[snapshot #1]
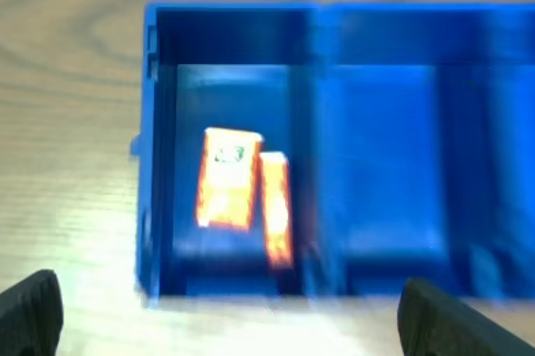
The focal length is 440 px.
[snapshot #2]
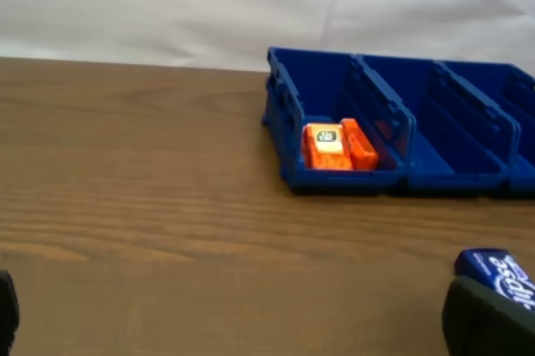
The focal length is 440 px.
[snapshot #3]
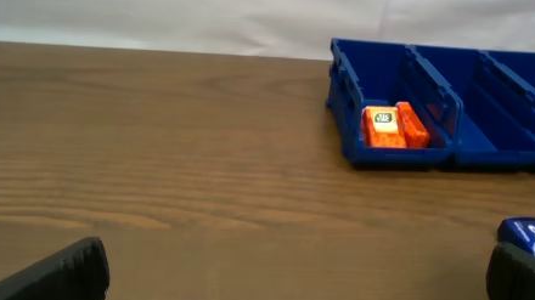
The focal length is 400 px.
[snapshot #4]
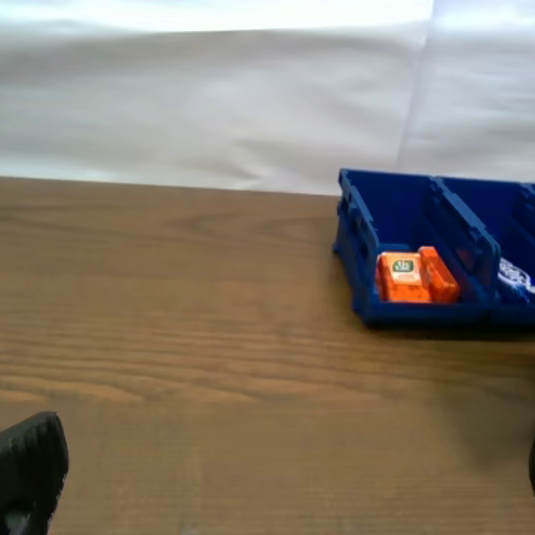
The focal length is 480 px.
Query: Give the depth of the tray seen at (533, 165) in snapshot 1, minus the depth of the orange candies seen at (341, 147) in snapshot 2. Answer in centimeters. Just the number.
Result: -11.0
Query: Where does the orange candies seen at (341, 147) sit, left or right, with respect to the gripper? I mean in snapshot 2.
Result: right
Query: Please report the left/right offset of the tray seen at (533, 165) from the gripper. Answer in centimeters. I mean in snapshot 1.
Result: 20.1 right
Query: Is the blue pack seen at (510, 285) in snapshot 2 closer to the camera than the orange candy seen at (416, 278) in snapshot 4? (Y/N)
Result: Y.
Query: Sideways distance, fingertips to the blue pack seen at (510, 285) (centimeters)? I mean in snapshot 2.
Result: 18.6 right
